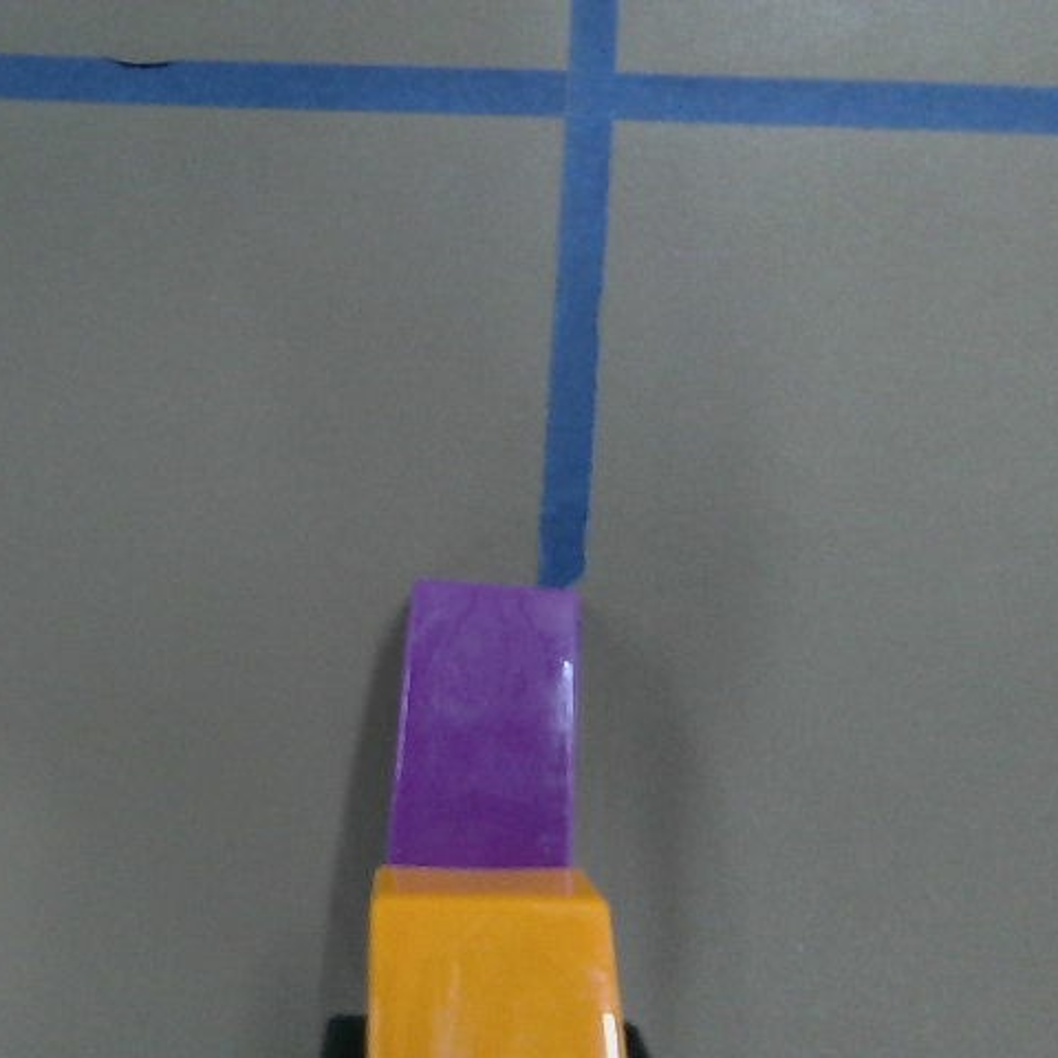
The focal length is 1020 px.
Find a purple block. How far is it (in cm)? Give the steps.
Pixel: (481, 787)
Opposite edges: (402, 722), (573, 732)
Span in pixels = √((573 - 402)² + (732 - 722)²) = 171 px
True span ≈ 3.0 cm
Depth = focal length · true span / span in pixels = 1020 · 3.0 / 171 = 17.9 cm
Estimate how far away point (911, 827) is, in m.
0.20
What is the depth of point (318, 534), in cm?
21.5
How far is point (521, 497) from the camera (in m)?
0.21
